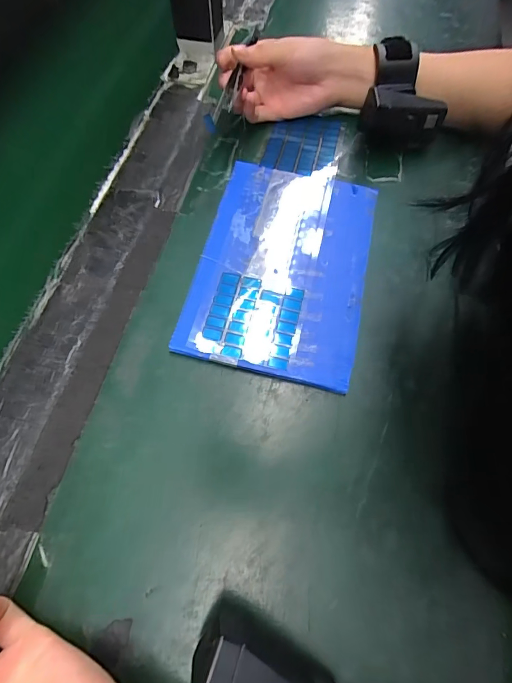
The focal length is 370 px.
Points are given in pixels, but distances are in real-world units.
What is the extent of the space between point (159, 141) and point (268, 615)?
37.7cm

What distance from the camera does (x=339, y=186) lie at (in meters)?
0.317

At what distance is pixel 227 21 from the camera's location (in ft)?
1.349

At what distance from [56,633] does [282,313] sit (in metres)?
0.221

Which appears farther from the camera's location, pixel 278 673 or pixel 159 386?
pixel 159 386

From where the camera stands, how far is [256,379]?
25.0 centimetres

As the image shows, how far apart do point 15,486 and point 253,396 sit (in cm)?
15.2

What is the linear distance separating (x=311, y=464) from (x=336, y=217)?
0.650 ft

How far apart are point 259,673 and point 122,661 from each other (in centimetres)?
8.1

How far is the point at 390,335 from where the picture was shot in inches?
10.52

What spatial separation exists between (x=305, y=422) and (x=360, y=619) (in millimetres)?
108

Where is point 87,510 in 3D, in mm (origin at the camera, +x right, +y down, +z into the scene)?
(-98, 98, 214)

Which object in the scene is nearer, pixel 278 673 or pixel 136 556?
pixel 278 673

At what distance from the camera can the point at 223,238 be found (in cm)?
29.5

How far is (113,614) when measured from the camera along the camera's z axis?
0.636 feet

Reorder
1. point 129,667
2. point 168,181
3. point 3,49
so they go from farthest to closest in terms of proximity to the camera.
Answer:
point 3,49 > point 168,181 > point 129,667

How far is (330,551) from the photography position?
0.209 metres

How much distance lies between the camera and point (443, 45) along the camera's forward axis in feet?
1.386

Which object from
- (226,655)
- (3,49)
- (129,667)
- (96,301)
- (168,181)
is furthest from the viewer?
(3,49)

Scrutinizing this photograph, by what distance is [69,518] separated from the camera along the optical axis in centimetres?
21.2

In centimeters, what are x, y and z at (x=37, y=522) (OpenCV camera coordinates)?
(-12.6, 10.4, 21.0)

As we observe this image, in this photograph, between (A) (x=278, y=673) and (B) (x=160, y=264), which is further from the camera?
(B) (x=160, y=264)

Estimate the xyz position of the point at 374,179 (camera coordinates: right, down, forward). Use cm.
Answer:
(10.6, -14.6, 33.1)
